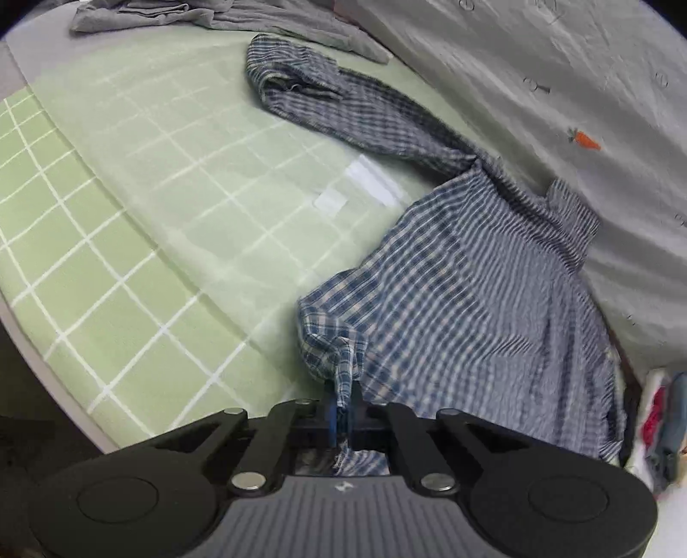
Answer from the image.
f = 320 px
<question>Which is closest to the camera between the spot at pixel (237, 309) and the spot at pixel (114, 436)? Return JSON.</question>
<answer>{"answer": "spot at pixel (114, 436)"}</answer>
<question>Which one's nearer, the spot at pixel (405, 438) or the spot at pixel (359, 41)? Return JSON.</question>
<answer>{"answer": "spot at pixel (405, 438)"}</answer>
<question>What's the front-to-back distance from the spot at pixel (215, 265) to the spot at pixel (401, 244), relative to the camera in metres? No need to be exact. Return JSON.</question>
<answer>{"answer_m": 0.08}</answer>
<question>What's the depth of the spot at pixel (257, 324) in this frame in metres? No need to be exact. Return JSON.</question>
<answer>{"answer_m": 0.18}</answer>
<question>What is the direct line distance between the spot at pixel (359, 41) and the spot at pixel (405, 438) in metres? No need to be exact. Return JSON.</question>
<answer>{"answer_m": 0.53}</answer>
